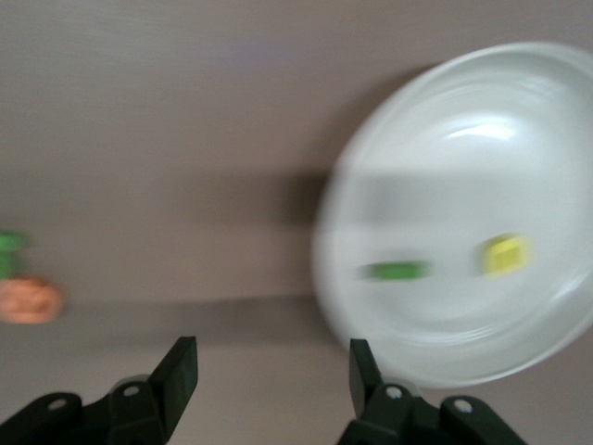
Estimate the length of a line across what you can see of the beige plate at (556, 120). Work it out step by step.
Actual span: about 19.4 cm
Edge pixels: (452, 59), (452, 387)
Apparent span = 387 - 59 = 328 px
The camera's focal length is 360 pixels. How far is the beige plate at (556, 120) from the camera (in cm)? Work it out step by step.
Depth = focal length * actual span / apparent span = 360 * 19.4 / 328 = 21.3 cm
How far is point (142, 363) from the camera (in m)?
0.22
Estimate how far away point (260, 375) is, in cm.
23.6
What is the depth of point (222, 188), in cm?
19.8
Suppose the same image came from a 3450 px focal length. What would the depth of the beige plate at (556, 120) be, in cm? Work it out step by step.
Depth = focal length * actual span / apparent span = 3450 * 19.4 / 328 = 204.1 cm
